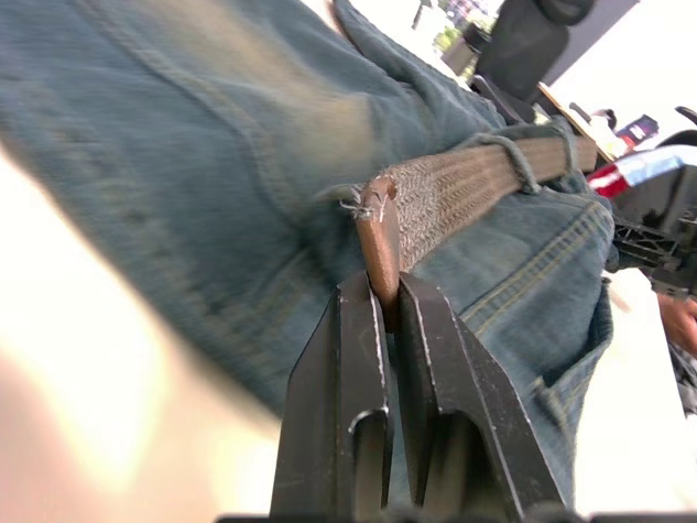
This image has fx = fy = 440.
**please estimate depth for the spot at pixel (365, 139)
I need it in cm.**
Approx. 23.7 centimetres

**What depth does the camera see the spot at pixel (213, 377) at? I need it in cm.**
Approx. 11.3 centimetres

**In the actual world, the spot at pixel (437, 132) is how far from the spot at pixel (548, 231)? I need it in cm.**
Approx. 12.4 centimetres

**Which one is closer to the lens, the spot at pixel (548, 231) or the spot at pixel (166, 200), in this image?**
The spot at pixel (166, 200)

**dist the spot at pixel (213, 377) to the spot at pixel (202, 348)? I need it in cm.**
Approx. 0.8 centimetres

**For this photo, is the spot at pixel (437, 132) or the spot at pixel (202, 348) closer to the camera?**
The spot at pixel (202, 348)

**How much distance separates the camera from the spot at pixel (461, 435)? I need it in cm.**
Approx. 6.1 centimetres

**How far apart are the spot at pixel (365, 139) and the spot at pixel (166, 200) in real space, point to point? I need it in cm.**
Approx. 13.5 centimetres

